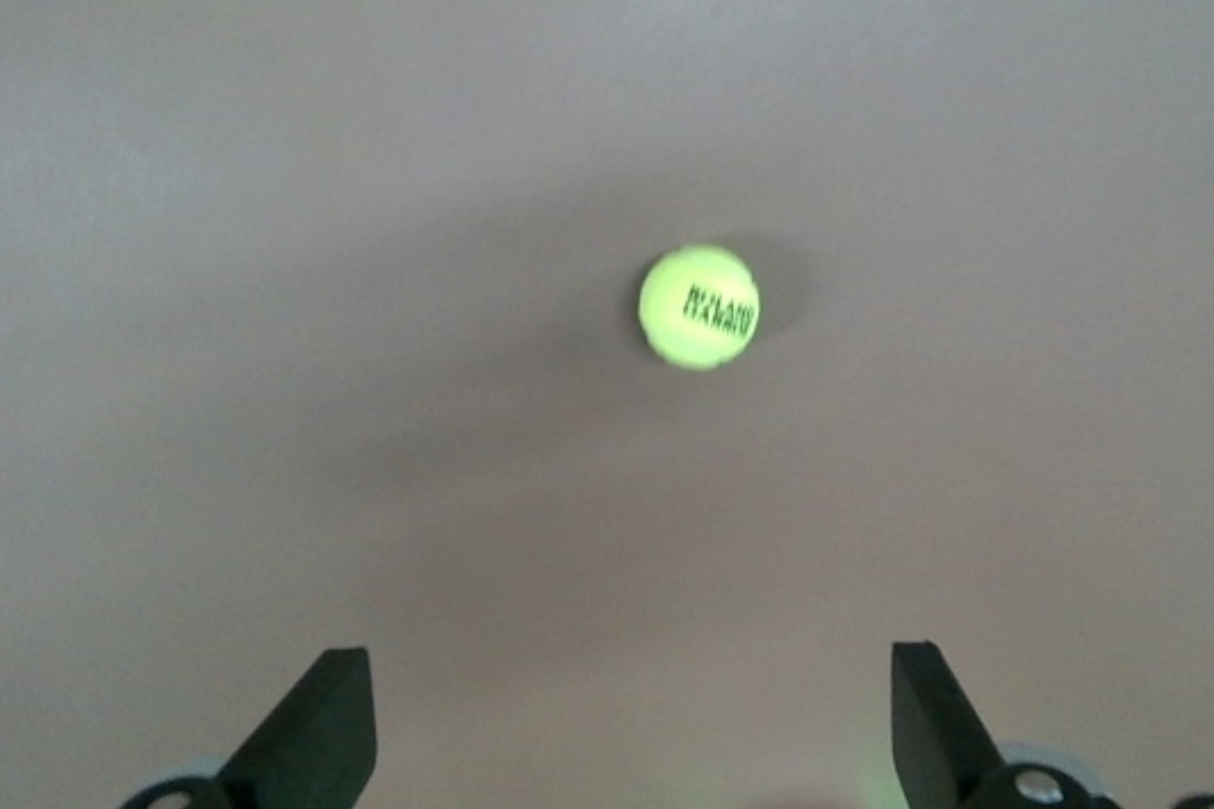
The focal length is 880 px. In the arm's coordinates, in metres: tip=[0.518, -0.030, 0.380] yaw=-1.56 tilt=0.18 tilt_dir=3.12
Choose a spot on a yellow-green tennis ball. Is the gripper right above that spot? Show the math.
Yellow-green tennis ball: pixel (698, 295)
Spot straight below the gripper: (667, 261)
Offset right in the image ≈ 0.017 m
Offset up in the image ≈ -0.015 m
Image right, in the arm's axes = (cos(yaw), sin(yaw)) = (cos(-1.56), sin(-1.56)) = (0.011, -1.000)
Image up, in the arm's axes = (-sin(yaw), cos(yaw)) = (1.000, 0.011)
Move = offset right * image right + offset up * image up = 0.017 * (0.011, -1.000) + (-0.015) * (1.000, 0.011) = (-0.015, -0.017) m
New position = tip + move = (0.518, -0.030) + (-0.015, -0.017) = (0.503, -0.047) m
Distance to move = sqrt((-0.015)^2 + (-0.017)^2) = 0.023 m
Lined up (within 0.02 m)? 0.023 >= 0.02, so no
